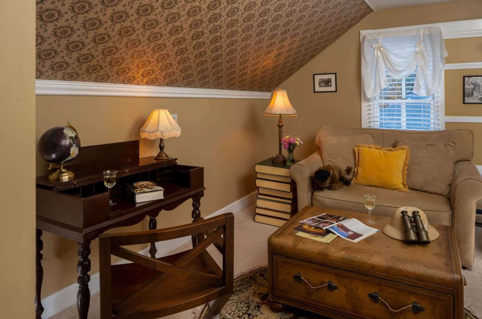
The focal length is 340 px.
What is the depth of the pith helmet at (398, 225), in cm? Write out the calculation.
Endpoints: (382, 231), (439, 233)
Actual size ≈ 33.7 cm
Size in the image = √((439 − 382)² + (233 − 231)²) = 57 px
Distance = focal length × actual size / size in the image = 340 × 33.7 / 57 = 201.0 cm
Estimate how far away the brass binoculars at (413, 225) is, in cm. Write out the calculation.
Endpoints: (415, 210), (415, 243)
Actual size ≈ 18.5 cm
Size in the image = 243 − 210 = 33 px
Distance = focal length × actual size / size in the image = 340 × 18.5 / 33 = 190.6 cm
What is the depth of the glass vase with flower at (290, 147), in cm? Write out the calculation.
Endpoints: (290, 134), (290, 165)
Actual size ≈ 32.5 cm
Size in the image = 165 − 134 = 31 px
Distance = focal length × actual size / size in the image = 340 × 32.5 / 31 = 356.5 cm
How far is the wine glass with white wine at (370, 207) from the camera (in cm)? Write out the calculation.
Endpoints: (369, 194), (369, 224)
Actual size ≈ 19.4 cm
Size in the image = 224 − 194 = 30 px
Distance = focal length × actual size / size in the image = 340 × 19.4 / 30 = 219.9 cm
